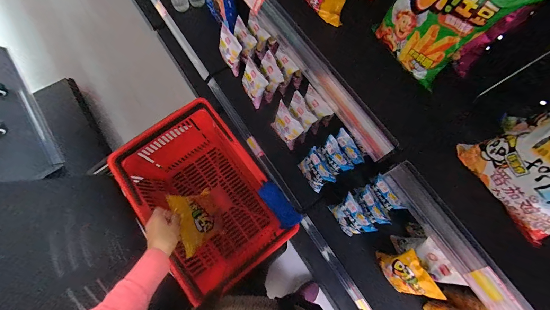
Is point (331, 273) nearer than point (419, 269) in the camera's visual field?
No

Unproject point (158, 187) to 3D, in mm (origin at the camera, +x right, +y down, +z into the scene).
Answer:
(-361, 99, 768)

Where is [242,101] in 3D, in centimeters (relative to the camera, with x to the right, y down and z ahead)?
(-14.7, -23.8, 111.4)

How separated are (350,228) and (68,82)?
1585mm

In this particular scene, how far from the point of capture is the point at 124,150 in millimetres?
681

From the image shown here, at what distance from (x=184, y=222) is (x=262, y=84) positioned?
0.554m

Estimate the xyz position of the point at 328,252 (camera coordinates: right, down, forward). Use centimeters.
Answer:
(22.7, 40.9, 104.9)

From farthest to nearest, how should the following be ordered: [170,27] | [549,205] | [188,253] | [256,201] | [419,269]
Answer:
[170,27]
[256,201]
[419,269]
[188,253]
[549,205]

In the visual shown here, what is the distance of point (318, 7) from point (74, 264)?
0.769m

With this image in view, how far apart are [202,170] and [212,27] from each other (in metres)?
0.764

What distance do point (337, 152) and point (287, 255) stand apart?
32.27 inches

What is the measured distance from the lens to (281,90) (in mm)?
1013

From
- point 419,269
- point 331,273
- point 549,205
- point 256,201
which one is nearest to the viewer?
point 549,205

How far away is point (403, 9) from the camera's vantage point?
0.357m

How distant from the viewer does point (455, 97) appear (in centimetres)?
63.4

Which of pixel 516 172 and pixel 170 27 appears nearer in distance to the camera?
pixel 516 172

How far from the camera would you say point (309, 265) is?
1090 millimetres

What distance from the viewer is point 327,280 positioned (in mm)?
1020

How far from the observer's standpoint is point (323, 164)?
83.0 cm

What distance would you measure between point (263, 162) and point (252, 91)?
284 millimetres

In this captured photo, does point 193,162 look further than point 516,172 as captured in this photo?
Yes

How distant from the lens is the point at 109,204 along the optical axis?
0.727 metres

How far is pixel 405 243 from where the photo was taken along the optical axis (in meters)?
0.828
